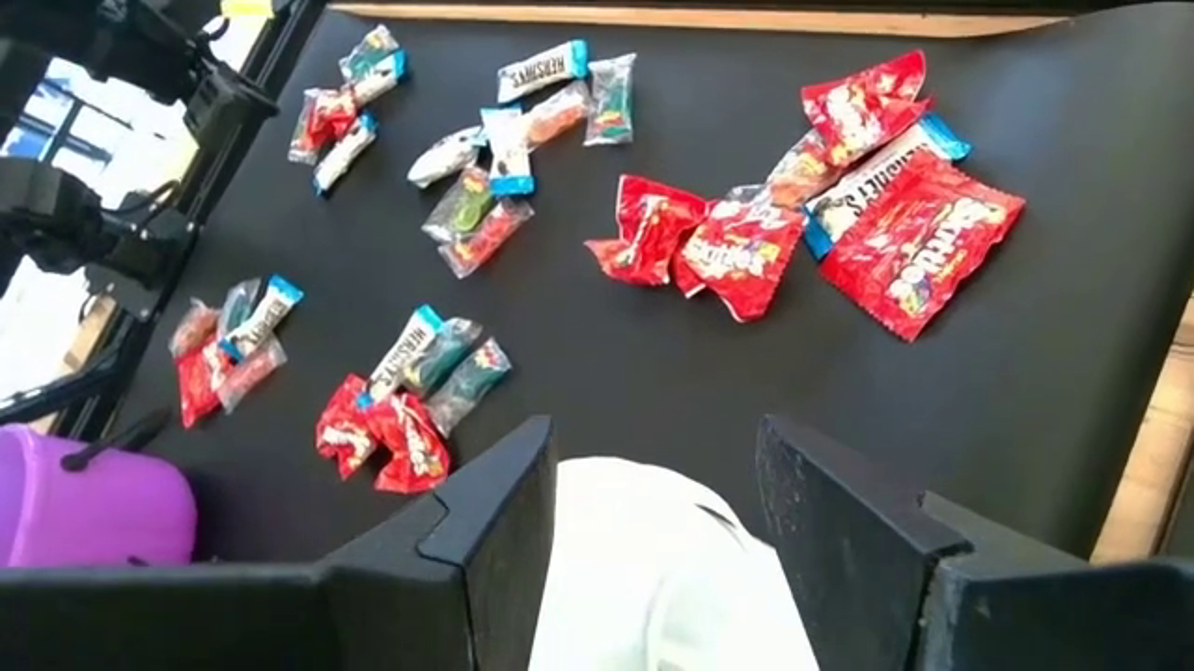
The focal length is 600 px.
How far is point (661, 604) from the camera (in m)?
0.327
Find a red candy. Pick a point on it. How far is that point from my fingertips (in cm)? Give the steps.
Where the fingertips would meet: pixel (667, 437), depth ~ 10.9 cm
Red candy: pixel (926, 232), depth ~ 30.4 cm
Ahead = object depth - fingertip depth = 30.4 - 10.9 = 19.5 cm
Right of the fingertips ~ 15.1 cm
Down from the fingertips ~ -7.1 cm
Distance = sqrt(ahead**2 + right**2 + down**2) = sqrt(19.5**2 + 15.1**2 + (-7.1)**2) = 25.7 cm
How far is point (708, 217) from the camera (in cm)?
37.8
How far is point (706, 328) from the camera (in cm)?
36.5
